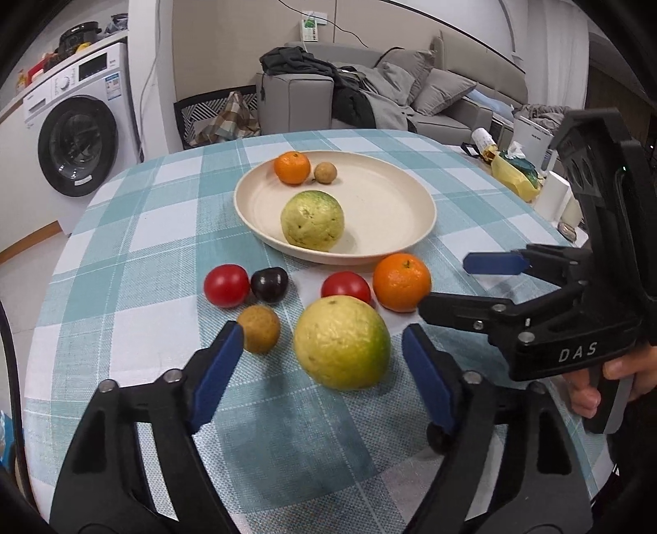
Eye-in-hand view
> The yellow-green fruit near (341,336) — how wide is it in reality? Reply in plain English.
4.5cm or so.
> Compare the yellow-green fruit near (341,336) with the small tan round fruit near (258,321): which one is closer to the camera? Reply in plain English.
The nearer one is the yellow-green fruit.
